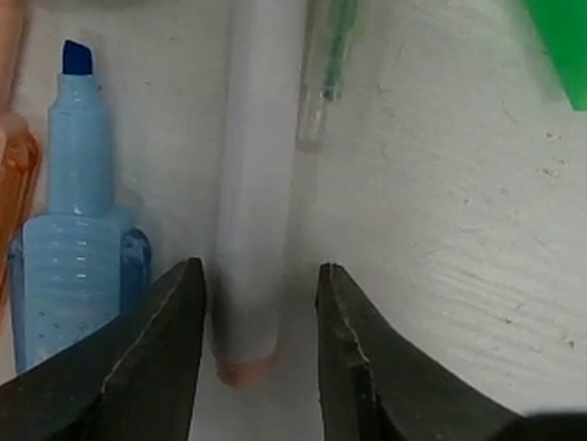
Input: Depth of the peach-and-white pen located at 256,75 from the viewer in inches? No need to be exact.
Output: 5
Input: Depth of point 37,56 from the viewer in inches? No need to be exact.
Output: 5
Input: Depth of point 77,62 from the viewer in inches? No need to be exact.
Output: 5
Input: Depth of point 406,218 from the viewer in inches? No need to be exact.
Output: 6
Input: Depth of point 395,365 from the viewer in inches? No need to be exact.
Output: 4
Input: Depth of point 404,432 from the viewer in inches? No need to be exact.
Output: 3
